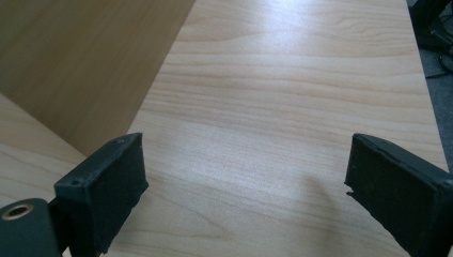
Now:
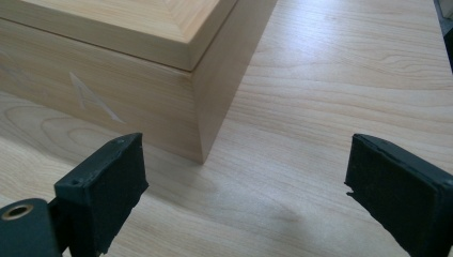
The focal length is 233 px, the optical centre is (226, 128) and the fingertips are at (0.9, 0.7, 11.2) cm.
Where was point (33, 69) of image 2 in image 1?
out of view
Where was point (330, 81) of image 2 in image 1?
[275, 53]
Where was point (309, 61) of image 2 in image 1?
[250, 31]
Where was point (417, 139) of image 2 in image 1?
[375, 117]
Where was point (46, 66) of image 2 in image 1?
out of view
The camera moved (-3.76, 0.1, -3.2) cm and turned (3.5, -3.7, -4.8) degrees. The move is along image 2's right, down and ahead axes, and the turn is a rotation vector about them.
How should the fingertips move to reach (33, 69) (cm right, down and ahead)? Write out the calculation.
In image 1: out of view, so can't triangulate
Estimated depth ≈ 13.0 cm
Right of the camera = (x - centre x) · depth / focal length = (33 - 226) · 13.0 / 233 = -10.8 cm
Down from the camera = (y - centre y) · depth / focal length = (69 - 128) · 13.0 / 233 = -3.3 cm
From the fingertips = (right, down, depth) - fingertips = (-10.8, -3.3, 13.0) - (0.9, 0.7, 11.2) = (-11.7, -4.0, 1.8) cm
Between the fingers? no
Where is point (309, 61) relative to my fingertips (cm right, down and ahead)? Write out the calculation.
In image 1: (250, 31)
Lens distortion: small
Corrected for the turn = (250, 31) rotated by (-3.5, 3.7, 4.8) degrees = (272, 49)
Parallax in x = 272 - 309 = -37 px
Pixels from centre = 272 - 226 = 46 px
Depth = (focal length · move right - pixels from centre · move ahead) / parallax = (233 · (-3.76) - 46 · (-3.2)) / (-37) = (-876.08 - (-147.2)) / (-37) = -728.88 / (-37) = 19.7 cm
Right of the camera = (x - centre x) · depth / focal length = (309 - 226) · 19.7 / 233 = 7.0 cm
Down from the camera = (y - centre y) · depth / focal length = (61 - 128) · 19.7 / 233 = -5.7 cm
From the fingertips = (right, down, depth) - fingertips = (7.0, -5.7, 19.7) - (0.9, 0.7, 11.2) = (6.1, -6.4, 8.5) cm
Between the fingers? no
